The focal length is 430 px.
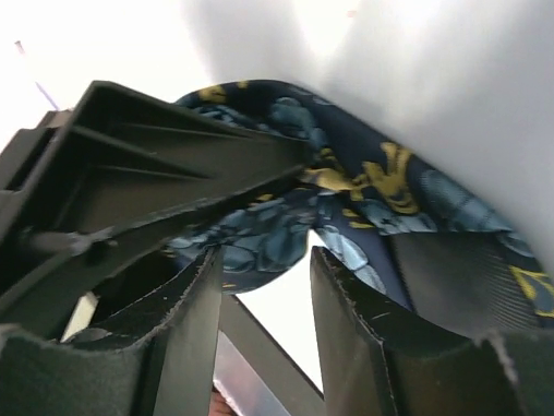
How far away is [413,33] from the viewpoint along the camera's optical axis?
108mm

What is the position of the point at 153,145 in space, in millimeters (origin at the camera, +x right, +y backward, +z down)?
(-42, -142, -21)

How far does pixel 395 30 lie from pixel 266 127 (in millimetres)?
63

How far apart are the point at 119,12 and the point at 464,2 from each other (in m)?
0.22

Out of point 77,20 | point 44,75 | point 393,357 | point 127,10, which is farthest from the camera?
point 44,75

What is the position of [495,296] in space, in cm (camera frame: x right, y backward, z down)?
(6.2, -12.3, 2.5)

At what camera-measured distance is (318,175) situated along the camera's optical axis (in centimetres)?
14.8

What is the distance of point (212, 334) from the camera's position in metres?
0.12

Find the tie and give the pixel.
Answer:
(374, 185)

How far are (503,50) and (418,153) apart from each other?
40 millimetres

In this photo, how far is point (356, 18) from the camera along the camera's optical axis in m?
0.12

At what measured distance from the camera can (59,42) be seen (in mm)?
428

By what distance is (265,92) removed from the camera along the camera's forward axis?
155 millimetres

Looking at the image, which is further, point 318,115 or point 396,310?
point 318,115

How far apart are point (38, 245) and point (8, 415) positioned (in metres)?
0.08

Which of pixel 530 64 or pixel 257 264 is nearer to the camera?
pixel 530 64

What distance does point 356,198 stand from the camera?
14.7cm

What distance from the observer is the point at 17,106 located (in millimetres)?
755
